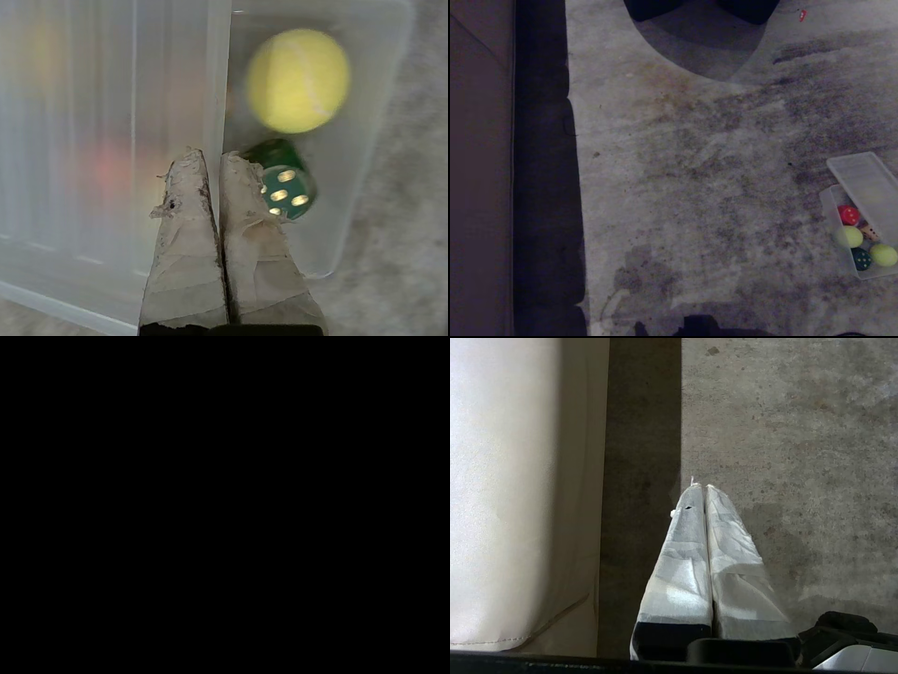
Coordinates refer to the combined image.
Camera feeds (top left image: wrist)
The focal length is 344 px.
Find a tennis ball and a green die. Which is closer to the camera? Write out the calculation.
Tennis ball: pixel (297, 80), depth ≈ 21.6 cm
Green die: pixel (284, 186), depth ≈ 24.7 cm
Comparison: 21.6 < 24.7
Answer: tennis ball
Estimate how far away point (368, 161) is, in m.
0.291
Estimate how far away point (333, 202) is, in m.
0.308
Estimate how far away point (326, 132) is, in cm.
28.4
